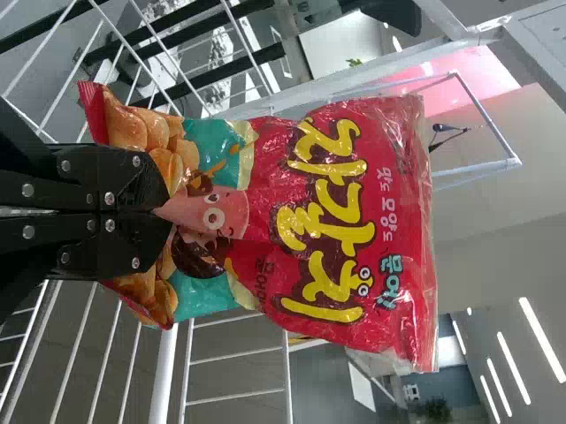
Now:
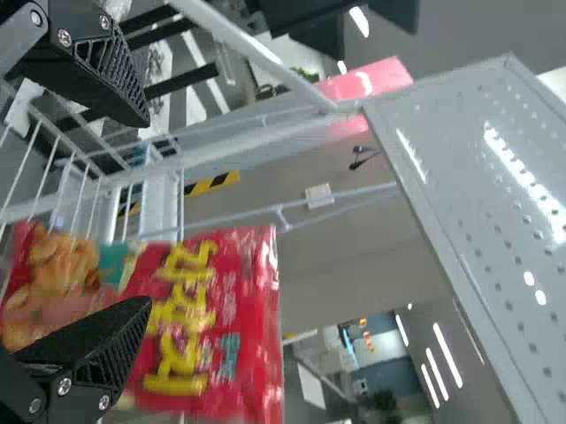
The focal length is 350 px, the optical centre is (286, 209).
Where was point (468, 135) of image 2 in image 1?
out of view
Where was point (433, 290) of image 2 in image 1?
[513, 290]
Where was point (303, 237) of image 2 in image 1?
hidden
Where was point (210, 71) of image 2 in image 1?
[275, 51]
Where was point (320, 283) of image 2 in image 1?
hidden
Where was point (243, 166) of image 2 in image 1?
hidden
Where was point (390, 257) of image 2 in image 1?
[468, 249]
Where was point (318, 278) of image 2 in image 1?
hidden
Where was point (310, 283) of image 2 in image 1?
hidden
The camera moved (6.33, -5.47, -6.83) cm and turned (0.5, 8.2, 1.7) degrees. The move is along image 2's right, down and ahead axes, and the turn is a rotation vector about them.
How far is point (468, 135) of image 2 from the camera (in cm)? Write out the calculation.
Same point in image 1: out of view, so can't triangulate
Depth by eye: about 36.8 cm
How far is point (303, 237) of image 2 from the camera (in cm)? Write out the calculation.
Same point in image 1: hidden, so can't triangulate
Depth by eye: about 153.2 cm
